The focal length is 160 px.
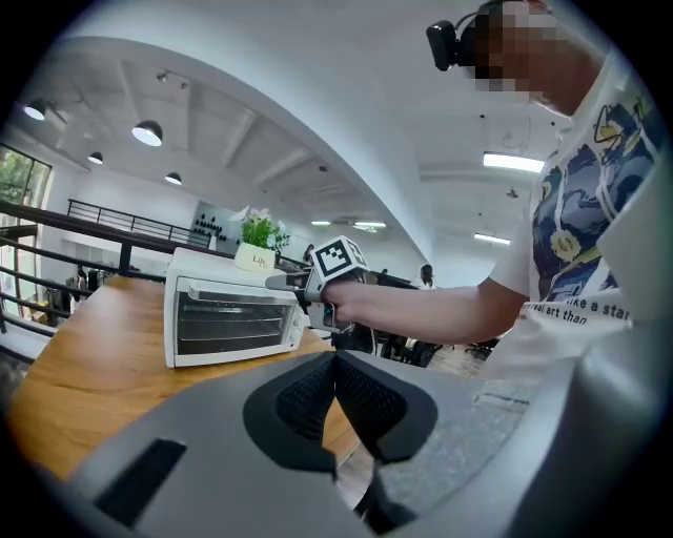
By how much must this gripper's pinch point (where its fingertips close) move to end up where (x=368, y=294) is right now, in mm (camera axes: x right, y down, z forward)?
(47, -8, 158)

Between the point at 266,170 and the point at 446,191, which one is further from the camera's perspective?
the point at 266,170

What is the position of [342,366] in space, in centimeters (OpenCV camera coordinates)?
(0.4, 6.4, 9.3)

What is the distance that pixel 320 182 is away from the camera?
4.336 m

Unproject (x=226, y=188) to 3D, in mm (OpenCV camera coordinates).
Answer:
(-3678, -2678, 4373)

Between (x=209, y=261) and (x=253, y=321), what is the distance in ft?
0.715

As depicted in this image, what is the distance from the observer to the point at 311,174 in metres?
4.044

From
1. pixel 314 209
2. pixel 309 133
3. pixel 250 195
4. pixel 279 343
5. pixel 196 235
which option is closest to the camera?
pixel 279 343

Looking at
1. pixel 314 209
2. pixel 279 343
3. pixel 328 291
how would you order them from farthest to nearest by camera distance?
pixel 314 209 > pixel 279 343 > pixel 328 291

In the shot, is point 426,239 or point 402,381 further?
point 426,239

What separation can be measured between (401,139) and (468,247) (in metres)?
4.132

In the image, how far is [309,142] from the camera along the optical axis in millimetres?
1351

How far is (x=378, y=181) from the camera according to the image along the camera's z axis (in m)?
2.010

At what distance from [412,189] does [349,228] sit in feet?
11.189

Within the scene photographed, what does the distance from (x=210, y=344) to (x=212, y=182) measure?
5.968 metres

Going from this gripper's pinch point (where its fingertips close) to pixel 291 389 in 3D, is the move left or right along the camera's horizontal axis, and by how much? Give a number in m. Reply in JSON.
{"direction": "left", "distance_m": 0.029}

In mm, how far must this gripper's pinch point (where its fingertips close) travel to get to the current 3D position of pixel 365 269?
180

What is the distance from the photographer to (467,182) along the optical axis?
7.991 ft

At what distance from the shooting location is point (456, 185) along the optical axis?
2718mm

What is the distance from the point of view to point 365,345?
1272 millimetres

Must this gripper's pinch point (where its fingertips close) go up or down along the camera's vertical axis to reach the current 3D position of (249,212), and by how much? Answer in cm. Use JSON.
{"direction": "up", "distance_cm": 21.8}

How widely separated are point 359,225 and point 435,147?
365.1cm

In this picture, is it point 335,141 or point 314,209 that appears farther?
point 314,209

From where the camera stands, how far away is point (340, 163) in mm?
1586

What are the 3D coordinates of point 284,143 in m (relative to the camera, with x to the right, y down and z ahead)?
(-1.198, -2.884, 3.007)

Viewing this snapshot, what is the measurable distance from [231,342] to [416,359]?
201.8 cm

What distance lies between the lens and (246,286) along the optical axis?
0.364 meters
